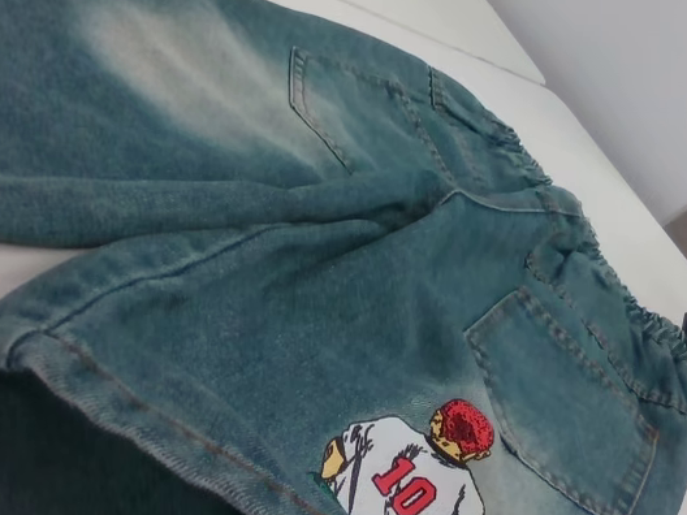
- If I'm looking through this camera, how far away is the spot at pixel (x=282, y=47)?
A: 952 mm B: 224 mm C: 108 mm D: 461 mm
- D
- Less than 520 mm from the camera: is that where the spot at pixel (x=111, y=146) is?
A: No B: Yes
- B
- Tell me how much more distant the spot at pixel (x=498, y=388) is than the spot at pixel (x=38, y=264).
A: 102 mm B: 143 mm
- B
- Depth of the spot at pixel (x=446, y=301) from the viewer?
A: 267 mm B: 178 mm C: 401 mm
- C
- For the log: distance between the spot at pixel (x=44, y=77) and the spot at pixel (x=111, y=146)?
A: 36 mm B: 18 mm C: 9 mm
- A
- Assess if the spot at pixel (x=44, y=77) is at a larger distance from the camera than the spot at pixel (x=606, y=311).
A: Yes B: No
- B
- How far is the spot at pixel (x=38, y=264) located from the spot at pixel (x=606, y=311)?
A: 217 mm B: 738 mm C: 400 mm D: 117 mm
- C
